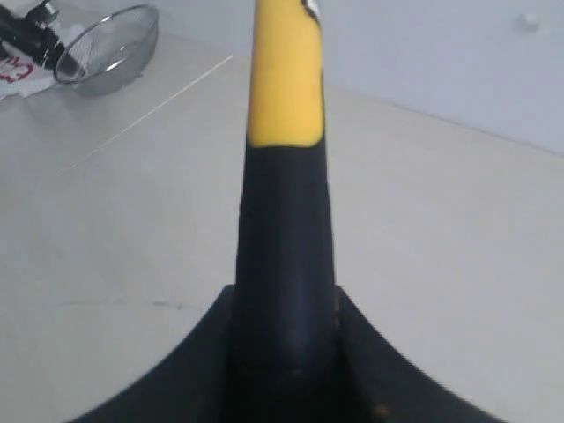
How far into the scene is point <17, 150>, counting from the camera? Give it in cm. Close to 85.6 cm.
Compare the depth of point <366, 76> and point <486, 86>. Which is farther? The farther one is point <366, 76>.
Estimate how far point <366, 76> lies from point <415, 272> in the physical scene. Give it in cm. About 29.0 cm.
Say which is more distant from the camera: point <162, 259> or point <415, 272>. Probably point <162, 259>.
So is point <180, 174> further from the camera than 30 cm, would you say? yes
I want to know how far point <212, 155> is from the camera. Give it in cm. Its depth is about 64.1 cm.
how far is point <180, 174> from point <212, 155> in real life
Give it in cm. About 5.4 cm apart.
